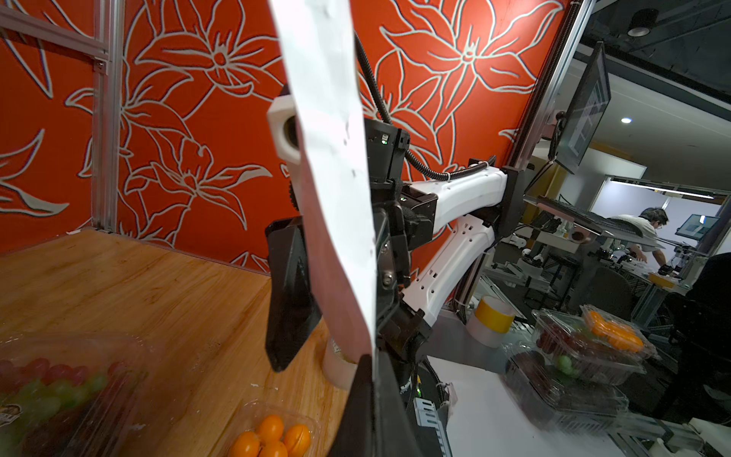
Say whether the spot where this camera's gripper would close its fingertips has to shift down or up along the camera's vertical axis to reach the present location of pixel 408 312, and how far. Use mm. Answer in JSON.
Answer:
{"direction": "down", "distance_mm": 97}

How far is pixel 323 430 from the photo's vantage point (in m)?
0.366

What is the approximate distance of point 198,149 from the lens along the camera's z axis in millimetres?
671

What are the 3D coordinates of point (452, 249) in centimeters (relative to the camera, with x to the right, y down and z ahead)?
(14.7, 4.7, 45.9)

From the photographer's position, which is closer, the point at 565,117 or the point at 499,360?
the point at 565,117

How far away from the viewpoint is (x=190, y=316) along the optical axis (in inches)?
18.88

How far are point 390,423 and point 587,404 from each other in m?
0.640

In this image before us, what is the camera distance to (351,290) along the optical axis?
0.301ft

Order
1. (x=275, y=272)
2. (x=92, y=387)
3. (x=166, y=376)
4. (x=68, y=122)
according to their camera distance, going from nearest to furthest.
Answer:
(x=275, y=272), (x=92, y=387), (x=166, y=376), (x=68, y=122)

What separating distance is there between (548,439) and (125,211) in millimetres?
1099

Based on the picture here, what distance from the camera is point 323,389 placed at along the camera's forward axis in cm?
42.6

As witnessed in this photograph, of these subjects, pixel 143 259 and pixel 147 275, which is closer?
pixel 147 275

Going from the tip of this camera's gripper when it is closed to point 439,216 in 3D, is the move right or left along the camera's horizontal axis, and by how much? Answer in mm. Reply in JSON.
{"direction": "right", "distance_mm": 88}

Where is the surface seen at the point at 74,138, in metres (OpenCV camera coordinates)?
(-0.673, -0.175, 0.582)

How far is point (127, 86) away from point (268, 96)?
34.0cm

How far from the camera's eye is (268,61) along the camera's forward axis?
2.052 ft

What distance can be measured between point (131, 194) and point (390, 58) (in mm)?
766

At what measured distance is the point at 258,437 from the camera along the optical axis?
313 millimetres

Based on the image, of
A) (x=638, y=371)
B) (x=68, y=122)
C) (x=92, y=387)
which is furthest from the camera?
(x=68, y=122)

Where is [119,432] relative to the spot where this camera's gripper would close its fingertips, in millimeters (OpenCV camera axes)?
(-248, 146, 158)

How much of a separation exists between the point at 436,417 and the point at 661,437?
51.1cm

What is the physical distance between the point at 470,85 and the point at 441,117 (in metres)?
0.102

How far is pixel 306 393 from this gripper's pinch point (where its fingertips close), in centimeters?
39.0

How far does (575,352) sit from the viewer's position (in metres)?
0.488

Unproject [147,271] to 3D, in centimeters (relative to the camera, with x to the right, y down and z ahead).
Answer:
(-48.5, 10.3, 55.5)

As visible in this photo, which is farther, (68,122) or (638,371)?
(68,122)

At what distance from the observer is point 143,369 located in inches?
12.20
